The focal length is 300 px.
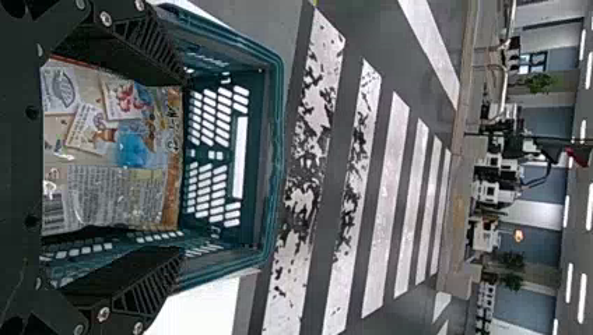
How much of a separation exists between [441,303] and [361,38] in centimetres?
593.9

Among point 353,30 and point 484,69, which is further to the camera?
point 484,69

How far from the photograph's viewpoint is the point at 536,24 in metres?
11.582

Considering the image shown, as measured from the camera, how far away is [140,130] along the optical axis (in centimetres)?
29.6

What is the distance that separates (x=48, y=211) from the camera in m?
0.247

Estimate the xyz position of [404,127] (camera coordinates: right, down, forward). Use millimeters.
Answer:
(1209, -430, 3387)

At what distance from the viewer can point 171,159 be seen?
0.327 meters

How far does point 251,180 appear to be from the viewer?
0.304 metres

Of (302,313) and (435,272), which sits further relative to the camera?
(435,272)

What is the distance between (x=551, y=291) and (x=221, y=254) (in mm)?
14769

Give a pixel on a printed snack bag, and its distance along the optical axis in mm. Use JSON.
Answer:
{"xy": [105, 189], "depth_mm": 280}

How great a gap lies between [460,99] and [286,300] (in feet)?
17.853

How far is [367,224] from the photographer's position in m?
2.789

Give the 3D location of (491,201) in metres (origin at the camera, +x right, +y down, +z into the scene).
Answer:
(5.013, 0.920, 7.746)

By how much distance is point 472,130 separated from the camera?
5.858m

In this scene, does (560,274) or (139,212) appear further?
(560,274)

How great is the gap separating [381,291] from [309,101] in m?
2.357

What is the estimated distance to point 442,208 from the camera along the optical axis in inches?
214.36
